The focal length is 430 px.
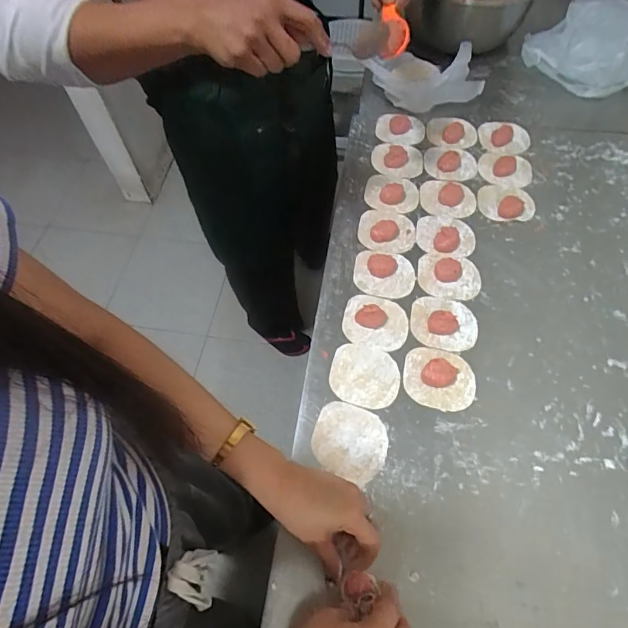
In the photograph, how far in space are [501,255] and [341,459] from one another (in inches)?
14.96

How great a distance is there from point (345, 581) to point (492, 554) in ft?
0.52

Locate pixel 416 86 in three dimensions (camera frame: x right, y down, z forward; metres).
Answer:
(0.185, -0.409, 0.779)

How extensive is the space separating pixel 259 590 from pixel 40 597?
1105 mm

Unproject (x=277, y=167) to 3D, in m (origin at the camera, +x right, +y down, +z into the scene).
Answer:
(-0.066, -0.267, 0.791)

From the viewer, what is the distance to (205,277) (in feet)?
5.16

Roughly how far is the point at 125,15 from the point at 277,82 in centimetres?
23.4

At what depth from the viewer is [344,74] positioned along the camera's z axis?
1497mm

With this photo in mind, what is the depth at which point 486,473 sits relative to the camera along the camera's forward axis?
48.4cm

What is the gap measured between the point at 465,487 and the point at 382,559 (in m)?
0.12

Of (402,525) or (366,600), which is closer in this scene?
(366,600)

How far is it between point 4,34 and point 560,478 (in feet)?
2.52

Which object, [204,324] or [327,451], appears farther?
[204,324]

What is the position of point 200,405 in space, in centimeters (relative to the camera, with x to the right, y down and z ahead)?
(-10.4, 8.4, 39.5)

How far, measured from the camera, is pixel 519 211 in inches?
26.26

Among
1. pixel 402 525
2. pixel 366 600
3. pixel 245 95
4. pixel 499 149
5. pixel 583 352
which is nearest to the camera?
pixel 366 600

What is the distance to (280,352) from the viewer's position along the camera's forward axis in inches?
56.81

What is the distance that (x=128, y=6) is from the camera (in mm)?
447

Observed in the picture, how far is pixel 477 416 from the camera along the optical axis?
0.52 metres

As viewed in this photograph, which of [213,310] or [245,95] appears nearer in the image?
[245,95]

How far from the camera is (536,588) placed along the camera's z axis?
0.43 meters

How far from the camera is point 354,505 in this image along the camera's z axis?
41.0cm

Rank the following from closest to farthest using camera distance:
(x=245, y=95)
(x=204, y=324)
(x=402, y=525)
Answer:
(x=402, y=525) < (x=245, y=95) < (x=204, y=324)
